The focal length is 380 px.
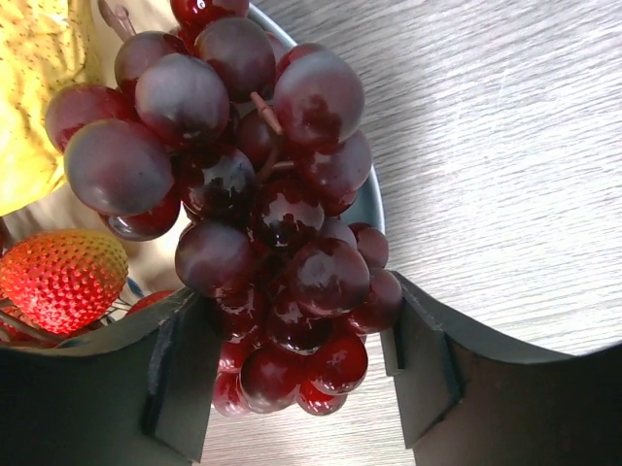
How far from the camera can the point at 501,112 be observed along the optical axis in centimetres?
13.3

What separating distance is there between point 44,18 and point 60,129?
2.4 centimetres

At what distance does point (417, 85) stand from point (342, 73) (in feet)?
0.183

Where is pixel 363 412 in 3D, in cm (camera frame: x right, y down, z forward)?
(2.9, 10.1, 21.2)

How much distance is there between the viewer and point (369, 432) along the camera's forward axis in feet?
0.720

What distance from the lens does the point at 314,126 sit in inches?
3.49

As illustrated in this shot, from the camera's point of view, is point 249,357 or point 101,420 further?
point 249,357

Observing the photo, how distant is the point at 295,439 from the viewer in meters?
0.231

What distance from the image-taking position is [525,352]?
0.069 meters

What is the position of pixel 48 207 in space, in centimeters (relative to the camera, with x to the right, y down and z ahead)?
(-11.5, -1.1, 16.3)

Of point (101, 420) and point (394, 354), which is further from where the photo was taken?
point (394, 354)

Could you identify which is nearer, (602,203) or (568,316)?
(602,203)

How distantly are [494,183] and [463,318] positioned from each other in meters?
0.071

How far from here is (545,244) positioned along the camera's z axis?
153 mm

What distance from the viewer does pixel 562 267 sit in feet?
0.515

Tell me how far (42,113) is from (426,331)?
110 mm

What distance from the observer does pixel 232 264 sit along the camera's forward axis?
0.099 m
